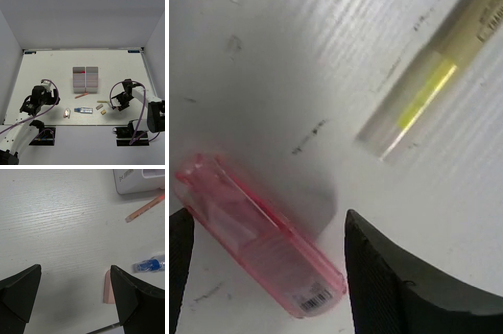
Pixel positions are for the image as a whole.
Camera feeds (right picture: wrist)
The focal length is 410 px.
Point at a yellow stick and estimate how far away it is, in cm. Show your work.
Position in the image: (472, 30)
Edges: (451, 13), (487, 41)
Size in the image = √((487 - 451)² + (41 - 13)²) = 46 px
Actual size ≈ 1.4 cm
Distance = focal length · actual size / size in the image = 410 · 1.4 / 46 = 12.5 cm
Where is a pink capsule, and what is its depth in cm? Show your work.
Position in the image: (260, 234)
Edges: (235, 258), (278, 215)
Size in the image = √((278 - 235)² + (258 - 215)²) = 61 px
Actual size ≈ 2.2 cm
Distance = focal length · actual size / size in the image = 410 · 2.2 / 61 = 14.8 cm
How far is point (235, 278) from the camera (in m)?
0.169
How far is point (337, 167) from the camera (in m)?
0.149
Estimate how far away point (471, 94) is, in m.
0.141
